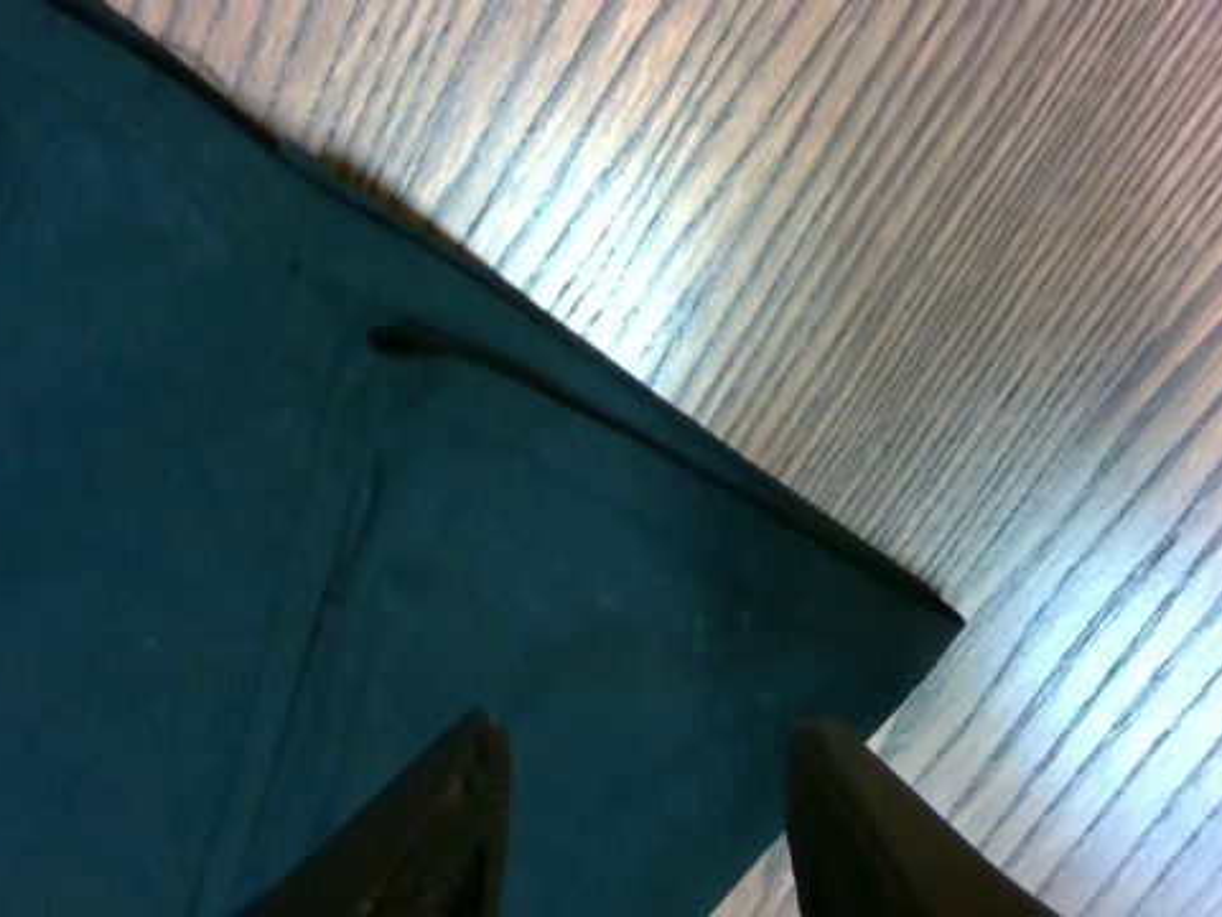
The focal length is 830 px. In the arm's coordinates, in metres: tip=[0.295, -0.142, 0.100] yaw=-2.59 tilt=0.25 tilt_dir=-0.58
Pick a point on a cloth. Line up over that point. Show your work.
Cloth: pixel (271, 510)
Where the gripper would land: (694, 508)
Offset right in the picture ~ -0.112 m
Offset up in the picture ~ -0.006 m
Picture right, in the arm's axes = (cos(yaw), sin(yaw)) = (cos(-2.59), sin(-2.59)) = (-0.852, -0.524)
Picture up, in the arm's axes = (-sin(yaw), cos(yaw)) = (0.524, -0.852)
Move = offset right * picture right + offset up * picture up = -0.112 * (-0.852, -0.524) + (-0.006) * (0.524, -0.852) = (0.092, 0.064) m
New position = tip + move = (0.295, -0.142) + (0.092, 0.064) = (0.387, -0.078) m
Length of the move = sqrt(0.092**2 + 0.064**2) = 0.112 m
Lined up already (within 0.02 m)? 0.112 >= 0.02, so no
